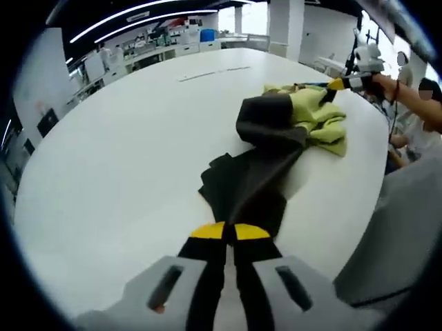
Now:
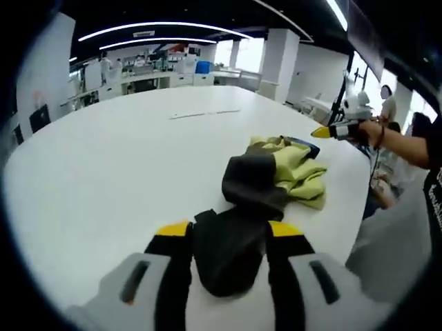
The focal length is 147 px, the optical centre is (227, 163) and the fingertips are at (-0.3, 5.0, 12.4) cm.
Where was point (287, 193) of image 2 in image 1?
[307, 134]
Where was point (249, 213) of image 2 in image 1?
[268, 150]
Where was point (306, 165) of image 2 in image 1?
[324, 109]
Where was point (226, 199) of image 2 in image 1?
[242, 139]
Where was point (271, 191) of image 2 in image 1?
[291, 130]
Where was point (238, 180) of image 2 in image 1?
[253, 120]
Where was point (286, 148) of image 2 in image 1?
[302, 90]
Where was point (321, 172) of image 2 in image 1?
[340, 118]
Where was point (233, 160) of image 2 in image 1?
[246, 102]
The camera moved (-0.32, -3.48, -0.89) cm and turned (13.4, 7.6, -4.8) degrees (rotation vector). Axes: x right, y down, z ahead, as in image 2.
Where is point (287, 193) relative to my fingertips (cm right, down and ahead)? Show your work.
Same point in image 1: (307, 134)
Lens distortion: too large to triangulate
Depth by eye ≈ 21.9 cm
Right of the camera ≈ 9.8 cm
Down from the camera ≈ 4.8 cm
Offset = (right, down, depth) − fingertips = (9.8, 4.8, 21.9) − (-0.3, 5.0, 12.4) = (10.1, -0.2, 9.5) cm
If I closed now, would that point be between the fingertips? no
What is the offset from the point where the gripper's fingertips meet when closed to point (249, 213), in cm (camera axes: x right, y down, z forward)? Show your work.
Same point in image 1: (268, 150)
Lens distortion: too large to triangulate
Depth by eye ≈ 18.8 cm
Right of the camera ≈ 3.0 cm
Down from the camera ≈ 6.7 cm
Offset = (right, down, depth) − fingertips = (3.0, 6.7, 18.8) − (-0.3, 5.0, 12.4) = (3.3, 1.7, 6.4) cm
If I closed now, would that point be between the fingertips? no
